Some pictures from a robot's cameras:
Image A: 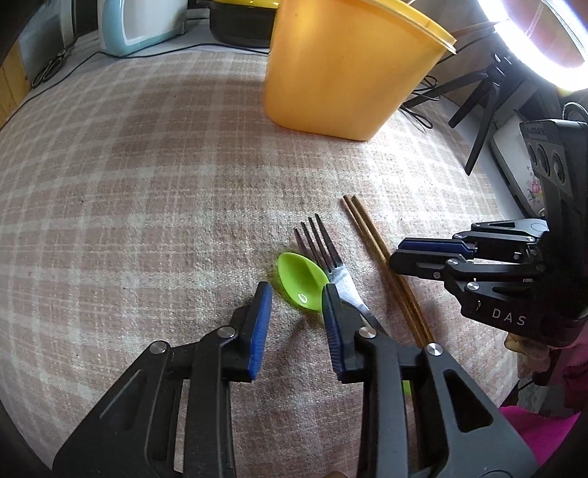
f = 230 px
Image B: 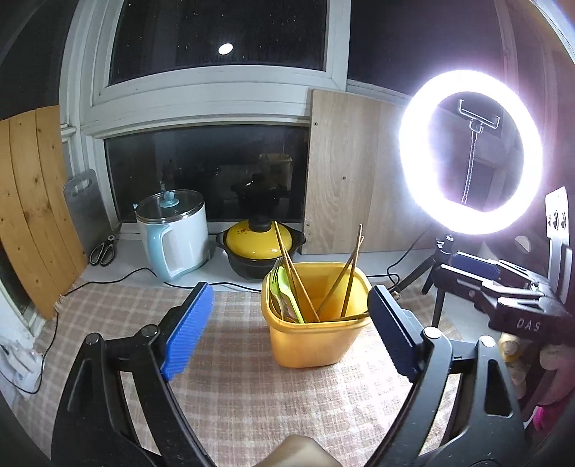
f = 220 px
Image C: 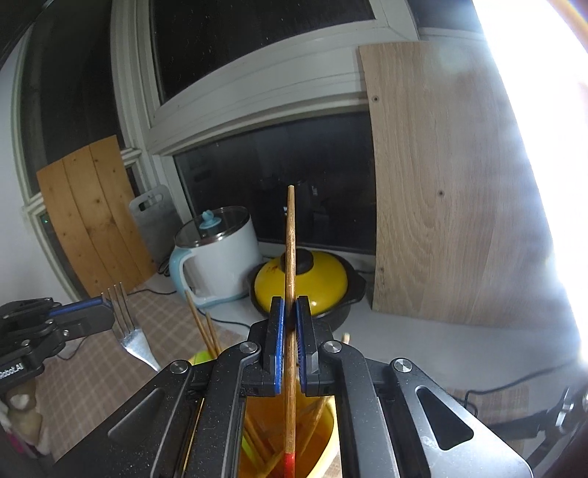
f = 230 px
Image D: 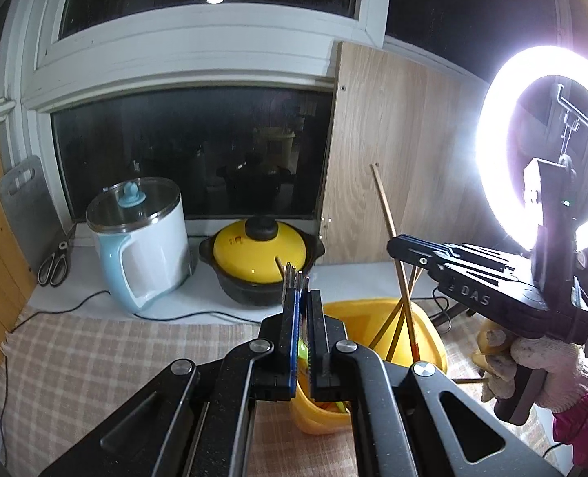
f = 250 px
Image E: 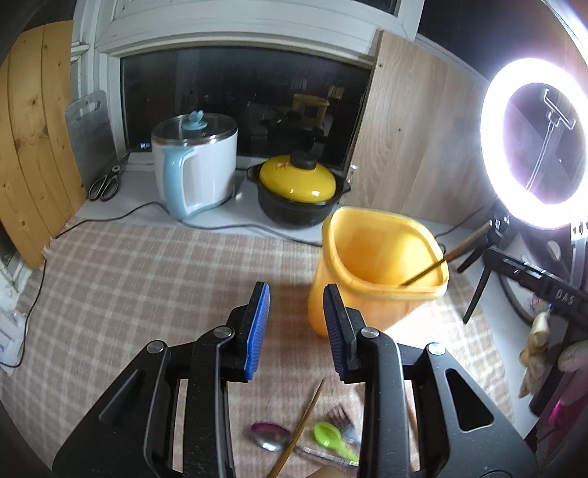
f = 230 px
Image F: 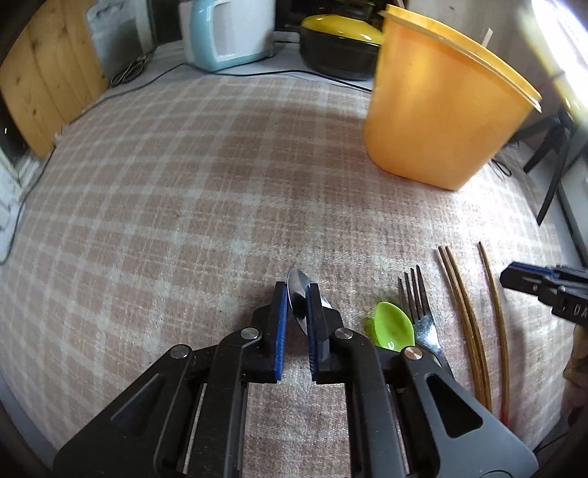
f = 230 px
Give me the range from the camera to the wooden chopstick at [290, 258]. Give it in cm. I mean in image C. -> 13.5cm
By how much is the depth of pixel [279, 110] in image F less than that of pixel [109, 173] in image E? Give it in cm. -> 19.3cm
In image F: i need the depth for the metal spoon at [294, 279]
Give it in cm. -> 11.7cm
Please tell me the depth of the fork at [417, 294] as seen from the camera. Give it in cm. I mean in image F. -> 13.4cm
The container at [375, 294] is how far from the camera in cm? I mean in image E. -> 17.9cm
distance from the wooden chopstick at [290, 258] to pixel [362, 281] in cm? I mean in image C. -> 21.9cm
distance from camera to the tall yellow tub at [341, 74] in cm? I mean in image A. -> 13.1cm
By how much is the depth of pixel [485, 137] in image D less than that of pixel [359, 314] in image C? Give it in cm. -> 17.1cm
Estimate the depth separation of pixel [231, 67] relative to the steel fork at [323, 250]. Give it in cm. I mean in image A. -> 6.6cm
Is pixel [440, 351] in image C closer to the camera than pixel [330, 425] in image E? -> no
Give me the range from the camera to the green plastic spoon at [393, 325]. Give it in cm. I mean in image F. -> 12.4cm
